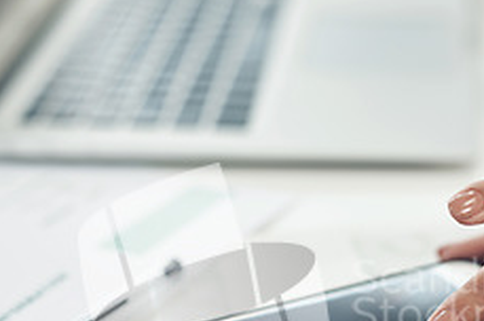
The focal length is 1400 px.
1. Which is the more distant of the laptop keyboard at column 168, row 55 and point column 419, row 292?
The laptop keyboard at column 168, row 55 lies farther out.
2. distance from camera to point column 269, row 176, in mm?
It's 530 mm away.
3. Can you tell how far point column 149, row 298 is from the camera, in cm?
Roughly 43.2 cm.
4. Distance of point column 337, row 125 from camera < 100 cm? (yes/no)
Yes
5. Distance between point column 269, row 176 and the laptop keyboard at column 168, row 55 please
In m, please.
About 0.103 m.
